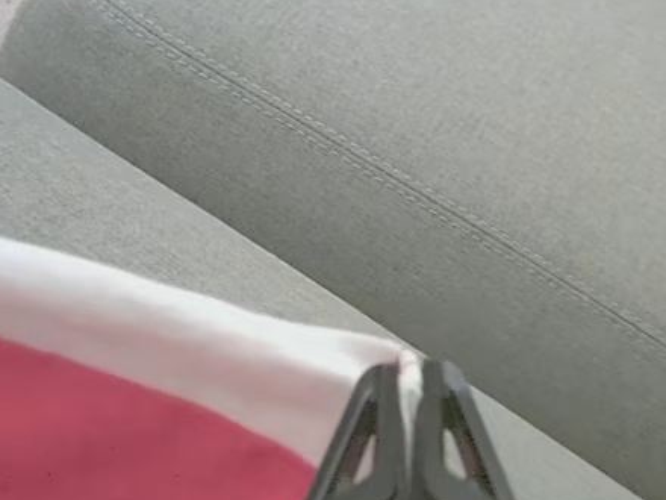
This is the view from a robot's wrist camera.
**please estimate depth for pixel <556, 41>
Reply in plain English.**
Relative to the camera, pixel <556, 41> sits at a depth of 472 mm.

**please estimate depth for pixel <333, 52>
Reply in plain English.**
Relative to the camera, pixel <333, 52> sits at a depth of 406 mm.

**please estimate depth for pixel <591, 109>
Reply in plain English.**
Relative to the camera, pixel <591, 109> sits at a depth of 438 mm.

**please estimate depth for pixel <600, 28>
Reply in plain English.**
Relative to the camera, pixel <600, 28> sits at a depth of 509 mm.

